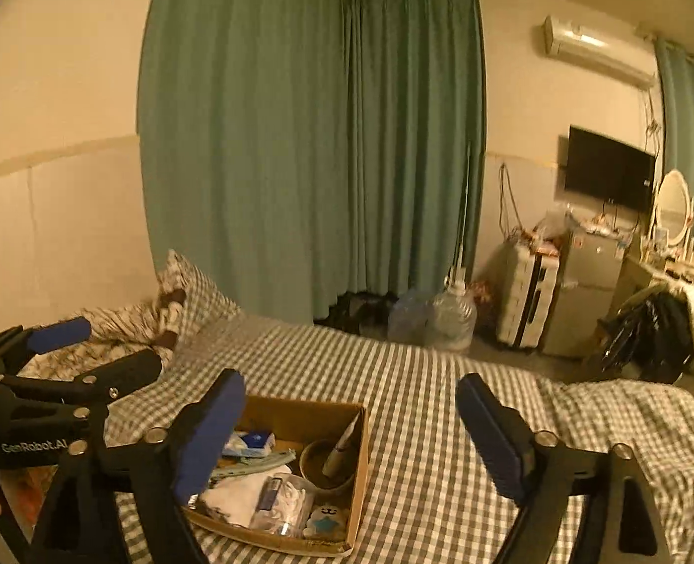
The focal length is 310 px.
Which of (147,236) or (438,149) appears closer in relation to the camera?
(147,236)

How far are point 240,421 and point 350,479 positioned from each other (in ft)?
0.615

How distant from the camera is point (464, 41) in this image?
4.955 ft

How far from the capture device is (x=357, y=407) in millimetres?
365

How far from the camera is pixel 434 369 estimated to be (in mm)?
555

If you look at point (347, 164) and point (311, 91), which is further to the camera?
point (347, 164)

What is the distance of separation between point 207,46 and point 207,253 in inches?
30.13

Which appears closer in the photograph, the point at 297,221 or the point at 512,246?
the point at 297,221

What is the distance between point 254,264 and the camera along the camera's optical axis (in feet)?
4.188

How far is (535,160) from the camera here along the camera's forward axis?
5.268 feet

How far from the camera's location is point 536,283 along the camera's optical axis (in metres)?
1.456

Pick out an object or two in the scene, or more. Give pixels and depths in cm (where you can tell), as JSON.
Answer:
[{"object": "checked bedspread", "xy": [451, 404]}, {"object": "round brown bowl", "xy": [314, 459], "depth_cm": 38.5}, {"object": "brown cardboard box", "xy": [359, 459], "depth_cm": 28.9}]

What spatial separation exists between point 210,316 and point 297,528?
1.911 ft

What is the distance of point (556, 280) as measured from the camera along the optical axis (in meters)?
1.469

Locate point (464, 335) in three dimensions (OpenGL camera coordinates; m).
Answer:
(0.619, -0.279, -1.517)

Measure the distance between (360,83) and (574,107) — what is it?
4.899 ft

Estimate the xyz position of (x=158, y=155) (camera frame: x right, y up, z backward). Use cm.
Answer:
(-54.8, 37.0, -71.1)

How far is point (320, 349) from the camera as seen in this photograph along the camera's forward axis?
2.081 feet
